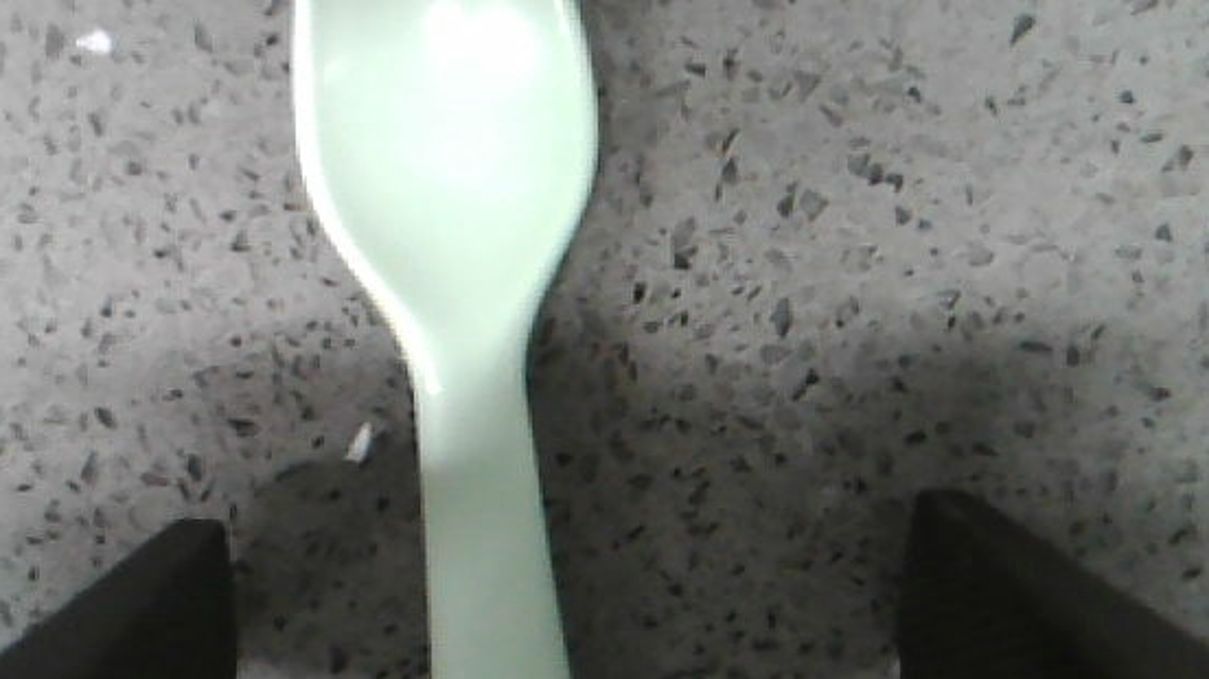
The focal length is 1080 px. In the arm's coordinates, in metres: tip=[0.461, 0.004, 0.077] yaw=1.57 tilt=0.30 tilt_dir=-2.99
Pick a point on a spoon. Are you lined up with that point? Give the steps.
Spoon: at (443, 66)
Spot straight below the gripper: (565, 573)
Offset right in the picture ≈ -0.013 m
Offset up in the picture ≈ 0.055 m
Picture right, in the arm's axes = (cos(yaw), sin(yaw)) = (cos(1.57), sin(1.57)) = (0.001, 1.000)
Picture up, in the arm's axes = (-sin(yaw), cos(yaw)) = (-1.000, 0.001)
Move = offset right · picture right + offset up · picture up = -0.013 · (0.001, 1.000) + 0.055 · (-1.000, 0.001) = (-0.055, -0.013) m
Goal = tip + move = (0.461, 0.004) + (-0.055, -0.013) = (0.406, -0.009) m
Distance to move = √((-0.055)² + (-0.013)²) = 0.057 m
Lined up (within 0.02 m)? 0.057 ≥ 0.02, so no
